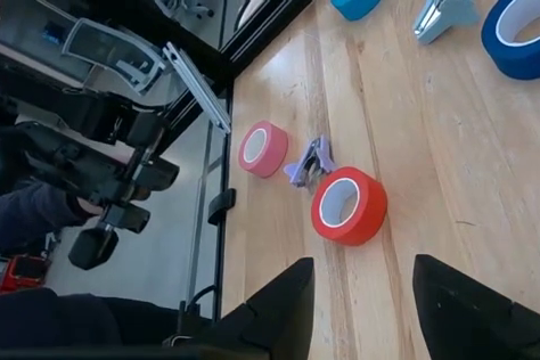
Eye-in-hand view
In this gripper-camera shot, is the pink roll @ column 263, row 147 positioned more than 20 centimeters from the fingertips, measured point to point?
A: No
B: Yes
-> B
If someone slid the red roll @ column 350, row 228 over to the pink roll @ column 263, row 147, would it travel up or down in the frame?
A: up
B: down
-> A
in terms of distance from the camera, is the pink roll @ column 263, row 147 farther or closer than the red roll @ column 350, row 228?
A: closer
B: farther
-> B
Moving the pink roll @ column 263, row 147 toward the red roll @ column 350, row 228: is that a move to the left or to the right in this view?
A: left
B: right
-> B
